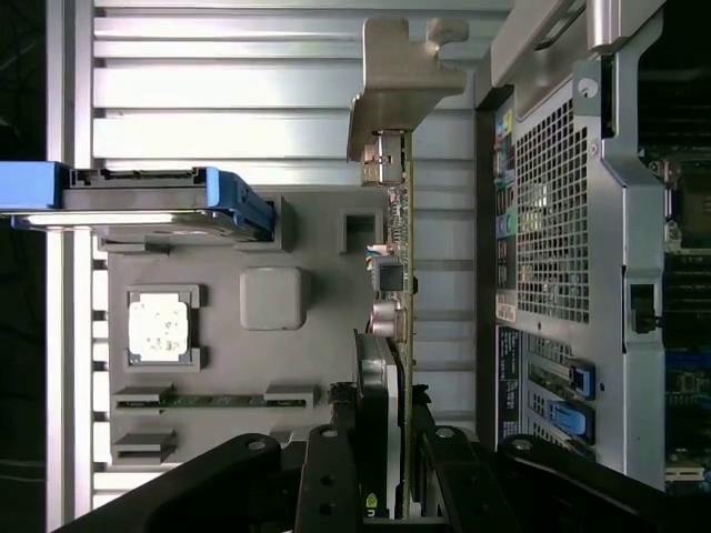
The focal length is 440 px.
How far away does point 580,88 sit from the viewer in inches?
7.49

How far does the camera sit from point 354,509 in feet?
0.247

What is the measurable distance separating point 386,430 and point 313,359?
0.217 meters

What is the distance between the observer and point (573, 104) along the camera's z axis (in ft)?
0.624

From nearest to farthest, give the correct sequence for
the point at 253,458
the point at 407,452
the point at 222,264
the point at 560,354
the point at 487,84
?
the point at 253,458
the point at 407,452
the point at 560,354
the point at 487,84
the point at 222,264

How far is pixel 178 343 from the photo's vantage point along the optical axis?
32.3 centimetres

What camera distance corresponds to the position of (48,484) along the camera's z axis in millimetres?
340

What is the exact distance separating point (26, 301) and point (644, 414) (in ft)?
4.654

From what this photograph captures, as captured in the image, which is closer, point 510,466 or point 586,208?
point 510,466

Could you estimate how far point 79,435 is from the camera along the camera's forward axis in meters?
0.342

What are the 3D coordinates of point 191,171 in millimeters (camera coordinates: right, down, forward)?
(-71, -44, 189)

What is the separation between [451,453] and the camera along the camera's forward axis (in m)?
0.099

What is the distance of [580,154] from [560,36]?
116 mm

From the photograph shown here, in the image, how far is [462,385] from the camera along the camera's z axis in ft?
1.130

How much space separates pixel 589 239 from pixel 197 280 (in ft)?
0.881

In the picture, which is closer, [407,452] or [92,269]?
[407,452]

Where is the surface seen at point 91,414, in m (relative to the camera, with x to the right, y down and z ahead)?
(-0.208, 0.113, 0.342)
